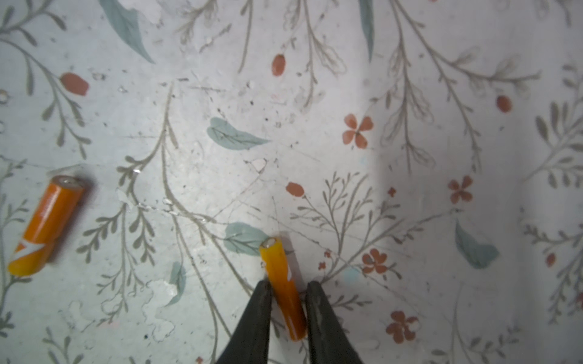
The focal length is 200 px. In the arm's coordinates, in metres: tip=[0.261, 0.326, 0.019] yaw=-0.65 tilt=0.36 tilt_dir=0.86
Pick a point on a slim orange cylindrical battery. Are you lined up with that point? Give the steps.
Slim orange cylindrical battery: pixel (272, 252)
Going straight down, the gripper lands at: (286, 293)
Gap right in the picture: about -0.006 m
Gap up in the picture: about 0.019 m
Picture right, in the arm's axes = (cos(yaw), sin(yaw)) = (cos(-0.65), sin(-0.65)) = (0.796, -0.605)
Picture up, in the arm's axes = (-sin(yaw), cos(yaw)) = (0.605, 0.796)
Move = gap right * picture right + gap up * picture up = -0.006 * (0.796, -0.605) + 0.019 * (0.605, 0.796) = (0.007, 0.019) m
Goal = tip + move = (0.261, 0.326) + (0.007, 0.019) = (0.268, 0.345) m
Distance to move = sqrt(0.007^2 + 0.019^2) = 0.02025 m
Lined up (within 0.02 m)? 0.02025 >= 0.02, so no
